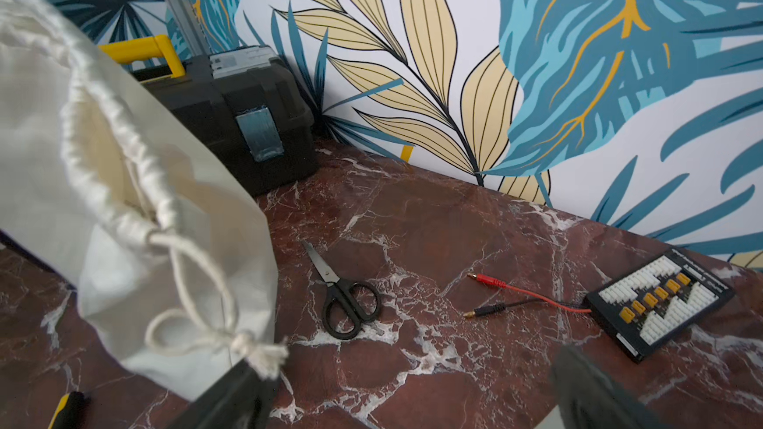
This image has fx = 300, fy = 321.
Question: Estimate the left/right move needed to align the gripper with the drawstring at 264,355. Answer in centimeters.
Answer: 4.7 cm left

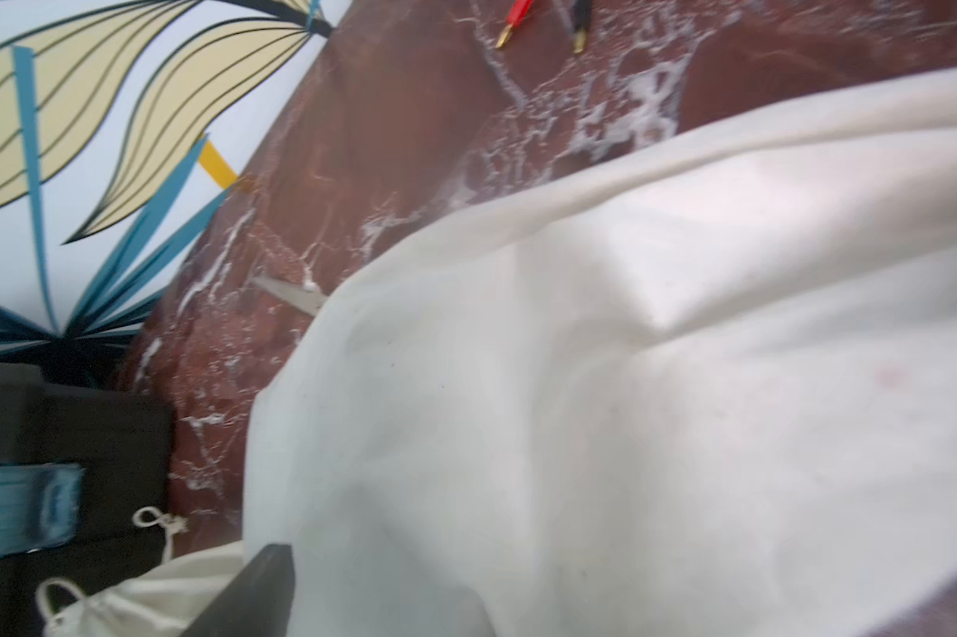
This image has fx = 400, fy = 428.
Question: Estimate the left/right move needed to align the gripper with the white drawstring at 174,525. Answer in centimeters.
Answer: 20.1 cm left

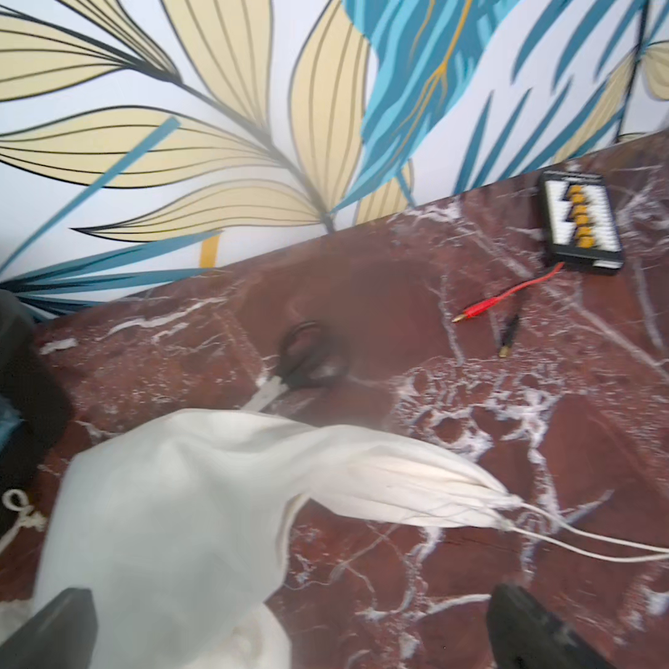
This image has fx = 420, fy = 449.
Question: Estimate the left/right move needed to align the gripper with the white drawstring at 29,520. Answer in centimeters.
Answer: 19.4 cm left

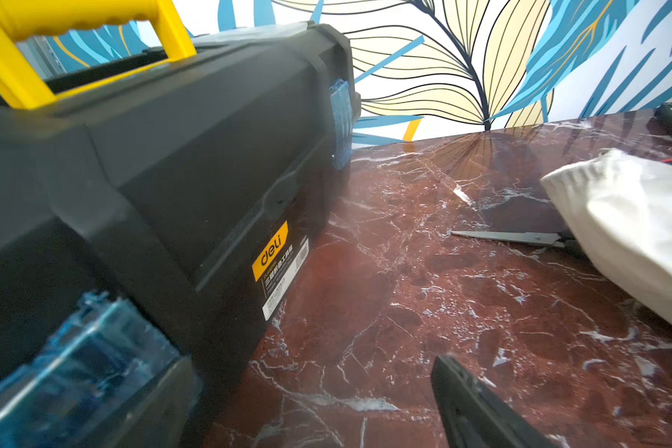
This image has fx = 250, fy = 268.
Question: Estimate the left/right move needed to align the gripper with the cloth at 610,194. Answer in centimeters.
Answer: 18.6 cm right

